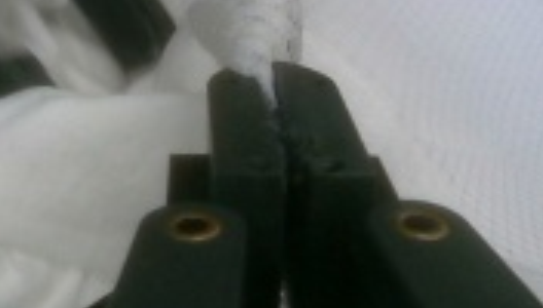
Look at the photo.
What is the distance between the camera and the spot at pixel x=461, y=198? Report lengths in cm. 31.1 centimetres.
Is the spot at pixel x=266, y=103 less than 6 centimetres from the camera? No.
What's the depth to the spot at pixel x=362, y=103? Report lengths in cm. 31.5 centimetres.
